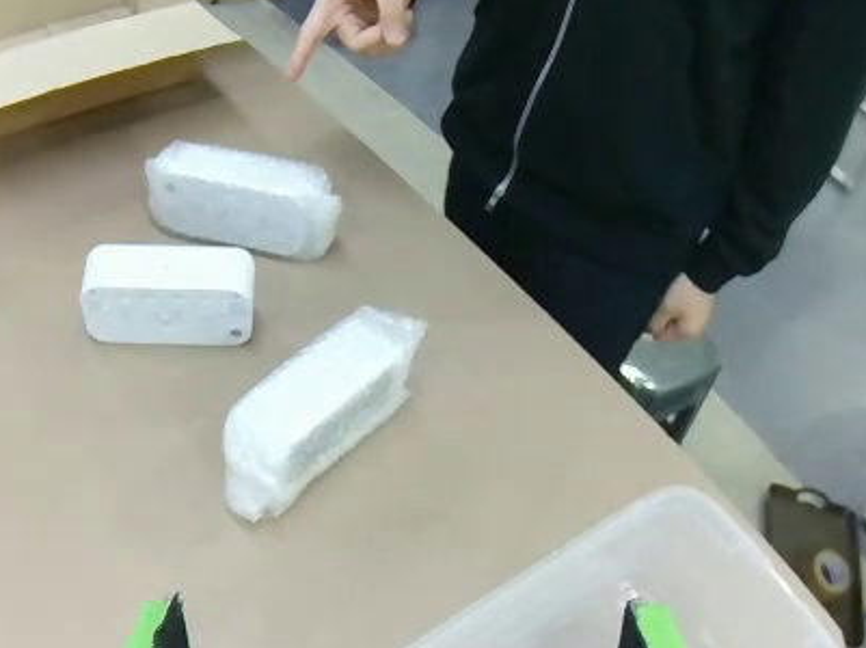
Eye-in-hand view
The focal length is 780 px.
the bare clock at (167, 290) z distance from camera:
22.7 inches
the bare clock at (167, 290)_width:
3.2 inches
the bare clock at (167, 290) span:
5.3 inches
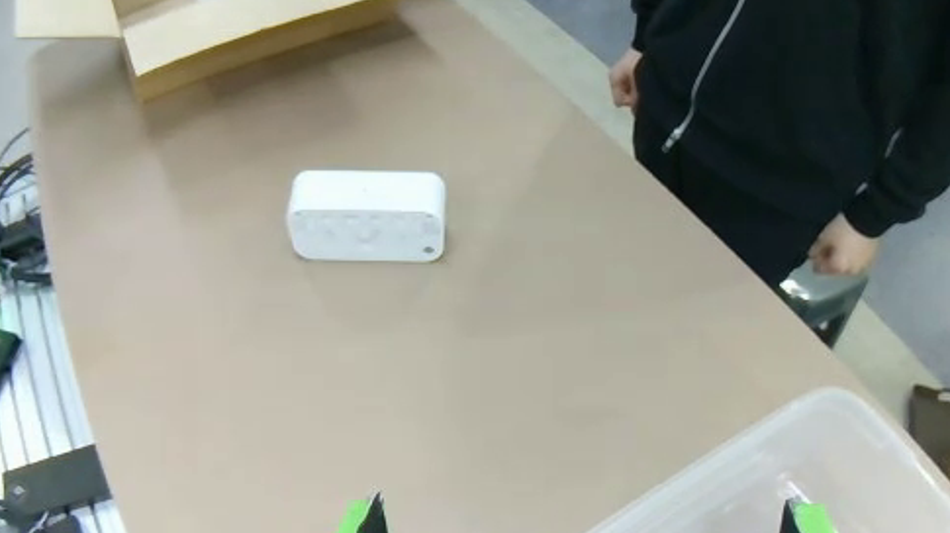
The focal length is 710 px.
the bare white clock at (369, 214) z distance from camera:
22.8 inches
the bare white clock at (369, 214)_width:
3.2 inches
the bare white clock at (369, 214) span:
5.4 inches
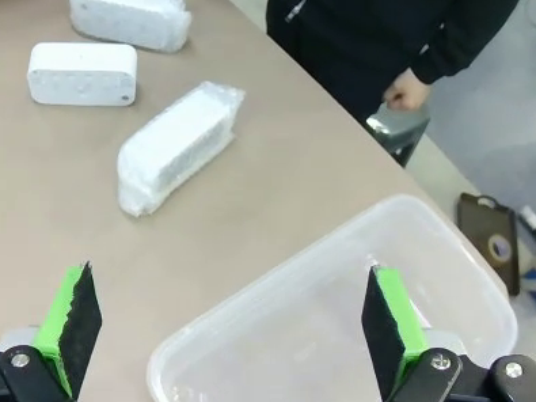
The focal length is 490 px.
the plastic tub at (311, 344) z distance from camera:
18.8 inches
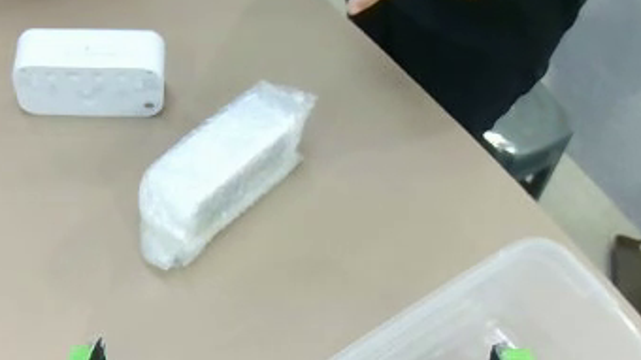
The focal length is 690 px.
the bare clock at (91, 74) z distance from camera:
22.9 inches
